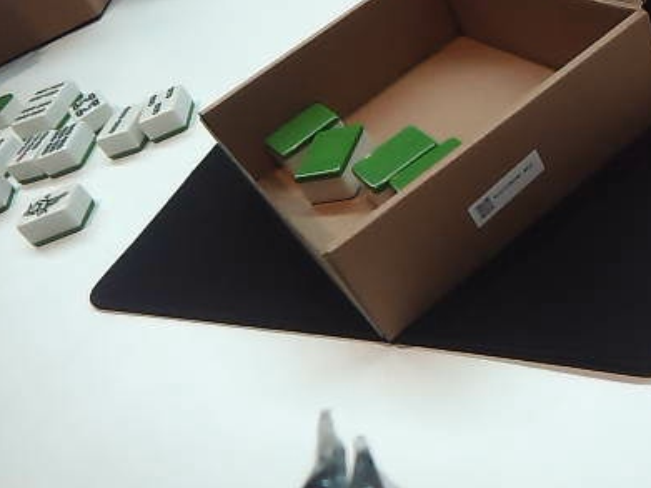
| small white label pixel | (506, 189) |
